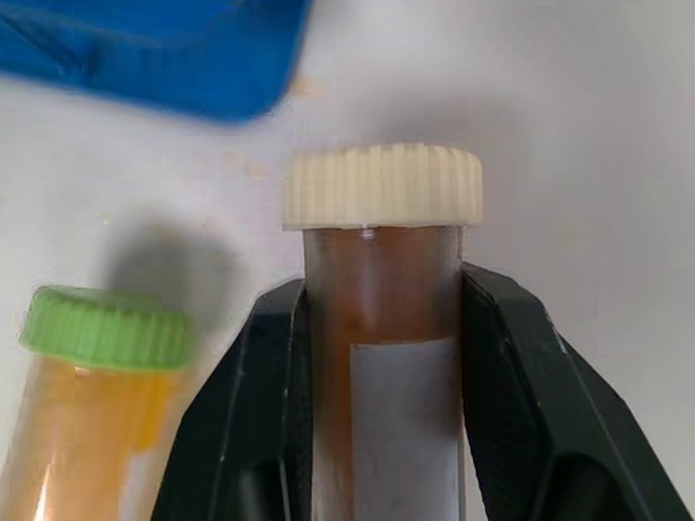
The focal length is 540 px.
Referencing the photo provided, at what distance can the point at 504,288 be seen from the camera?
0.083m

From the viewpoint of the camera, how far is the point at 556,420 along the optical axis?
0.062 metres

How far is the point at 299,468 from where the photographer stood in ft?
0.211

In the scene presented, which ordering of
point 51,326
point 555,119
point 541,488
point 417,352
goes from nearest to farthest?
point 541,488
point 417,352
point 51,326
point 555,119

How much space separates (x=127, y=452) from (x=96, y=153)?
7.4 cm

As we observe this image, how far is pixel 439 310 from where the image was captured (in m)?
0.085

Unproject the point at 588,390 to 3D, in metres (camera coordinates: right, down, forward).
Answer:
(0.028, 0.015, 0.065)

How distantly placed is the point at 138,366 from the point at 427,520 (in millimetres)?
60

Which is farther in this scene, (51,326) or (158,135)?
(158,135)

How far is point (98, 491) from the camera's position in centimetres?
11.1

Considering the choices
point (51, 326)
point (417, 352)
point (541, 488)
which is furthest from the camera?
point (51, 326)

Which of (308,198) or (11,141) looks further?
(11,141)

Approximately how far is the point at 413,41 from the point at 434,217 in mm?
73

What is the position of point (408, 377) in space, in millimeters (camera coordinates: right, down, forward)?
(9, 17, 82)

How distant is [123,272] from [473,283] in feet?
0.297

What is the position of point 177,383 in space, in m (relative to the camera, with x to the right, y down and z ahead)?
(-0.040, 0.029, 0.129)

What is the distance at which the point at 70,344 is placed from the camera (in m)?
0.102

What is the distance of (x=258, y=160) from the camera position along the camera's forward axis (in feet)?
0.444

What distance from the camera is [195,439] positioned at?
0.205 feet

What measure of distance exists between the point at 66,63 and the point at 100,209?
36 mm

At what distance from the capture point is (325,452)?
0.087m

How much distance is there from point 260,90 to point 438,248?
0.234ft
